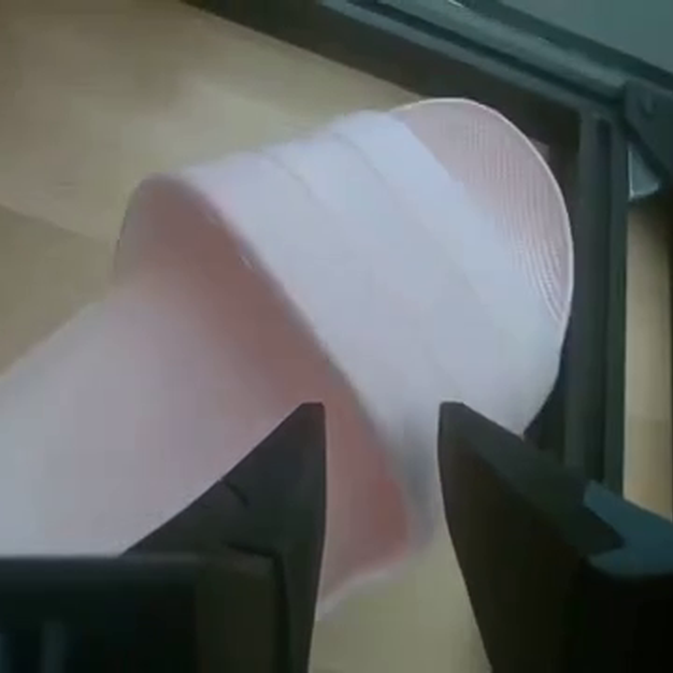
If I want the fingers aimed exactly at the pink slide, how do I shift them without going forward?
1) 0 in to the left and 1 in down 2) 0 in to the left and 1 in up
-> 2)
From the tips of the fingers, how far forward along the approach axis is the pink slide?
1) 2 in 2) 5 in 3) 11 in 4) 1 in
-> 4)
